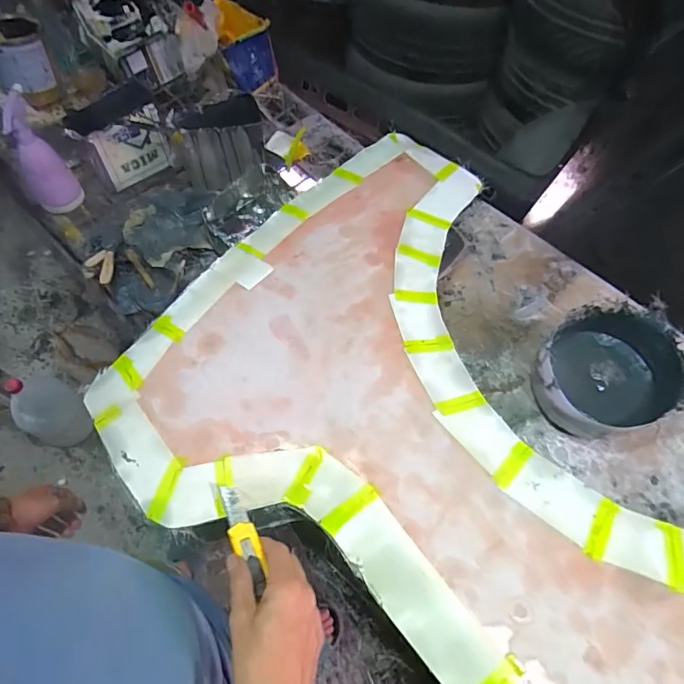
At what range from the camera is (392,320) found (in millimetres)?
577

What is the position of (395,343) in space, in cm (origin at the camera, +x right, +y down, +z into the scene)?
(6.4, 0.2, 56.1)

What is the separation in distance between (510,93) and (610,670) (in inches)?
69.09

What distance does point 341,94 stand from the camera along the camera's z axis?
1.82 metres

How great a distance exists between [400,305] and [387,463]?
0.675 feet

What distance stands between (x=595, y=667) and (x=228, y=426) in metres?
0.41

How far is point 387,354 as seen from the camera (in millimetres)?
553

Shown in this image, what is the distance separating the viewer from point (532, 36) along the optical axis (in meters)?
1.44

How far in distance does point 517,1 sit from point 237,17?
944 mm

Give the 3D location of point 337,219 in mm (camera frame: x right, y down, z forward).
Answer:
(-8, -175, 657)

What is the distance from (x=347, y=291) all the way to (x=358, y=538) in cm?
29.8

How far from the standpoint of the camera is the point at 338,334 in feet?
1.85

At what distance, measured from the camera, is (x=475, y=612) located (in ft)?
1.40

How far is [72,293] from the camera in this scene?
1620 millimetres

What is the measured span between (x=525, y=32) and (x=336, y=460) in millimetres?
1557

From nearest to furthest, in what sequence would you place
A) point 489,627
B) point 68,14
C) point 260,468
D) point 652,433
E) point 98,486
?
point 489,627, point 260,468, point 652,433, point 68,14, point 98,486

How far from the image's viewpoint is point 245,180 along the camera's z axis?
80.6cm

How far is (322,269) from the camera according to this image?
0.62 meters

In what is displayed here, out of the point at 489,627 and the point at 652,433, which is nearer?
the point at 489,627

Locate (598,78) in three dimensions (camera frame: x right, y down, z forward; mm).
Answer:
(725, -749, 1363)

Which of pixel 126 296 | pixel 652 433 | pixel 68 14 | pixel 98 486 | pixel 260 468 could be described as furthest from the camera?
pixel 98 486

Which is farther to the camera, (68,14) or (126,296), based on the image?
(68,14)

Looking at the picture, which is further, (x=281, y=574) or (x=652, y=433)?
(x=652, y=433)
